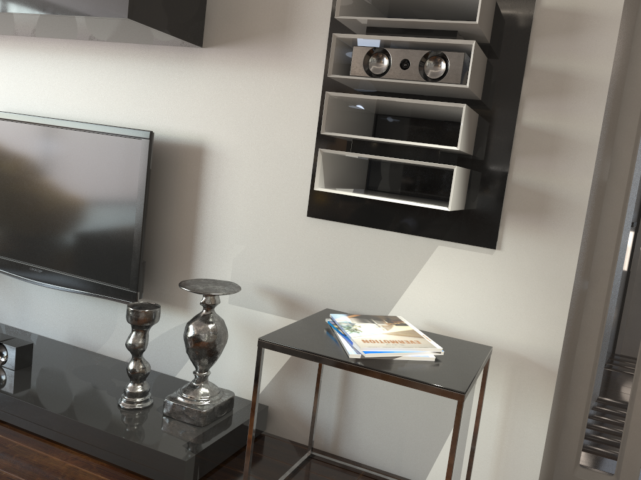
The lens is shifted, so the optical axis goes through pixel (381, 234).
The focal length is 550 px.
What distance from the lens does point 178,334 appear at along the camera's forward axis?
2287mm

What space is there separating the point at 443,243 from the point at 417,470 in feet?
2.70

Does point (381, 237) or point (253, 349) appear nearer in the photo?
point (381, 237)

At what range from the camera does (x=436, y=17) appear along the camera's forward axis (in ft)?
6.56

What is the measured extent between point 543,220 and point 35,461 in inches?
71.4

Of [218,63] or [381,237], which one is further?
[218,63]

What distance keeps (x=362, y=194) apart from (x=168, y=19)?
97 cm

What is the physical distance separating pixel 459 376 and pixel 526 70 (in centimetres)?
98

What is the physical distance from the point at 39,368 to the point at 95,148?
0.91m

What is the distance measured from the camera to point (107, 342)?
95.4 inches

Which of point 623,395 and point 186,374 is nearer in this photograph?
point 623,395

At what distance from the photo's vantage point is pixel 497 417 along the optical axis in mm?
1852

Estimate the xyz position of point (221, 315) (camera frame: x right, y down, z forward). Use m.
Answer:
(-0.64, 0.33, 2.21)

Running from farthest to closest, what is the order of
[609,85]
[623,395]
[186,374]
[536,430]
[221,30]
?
[186,374]
[221,30]
[623,395]
[536,430]
[609,85]

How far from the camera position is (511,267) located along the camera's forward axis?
5.92 ft

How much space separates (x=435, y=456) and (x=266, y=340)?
0.80m

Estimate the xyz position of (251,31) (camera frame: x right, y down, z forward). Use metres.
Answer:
(-0.49, -0.77, 2.08)

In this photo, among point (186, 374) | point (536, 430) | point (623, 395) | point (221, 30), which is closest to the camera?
point (536, 430)

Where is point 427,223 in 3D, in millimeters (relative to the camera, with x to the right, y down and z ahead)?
(158, -38, 1881)

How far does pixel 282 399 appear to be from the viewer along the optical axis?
2.14 metres

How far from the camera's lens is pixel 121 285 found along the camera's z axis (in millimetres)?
2197

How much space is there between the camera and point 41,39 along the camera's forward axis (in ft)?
8.01

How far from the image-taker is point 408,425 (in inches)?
77.3
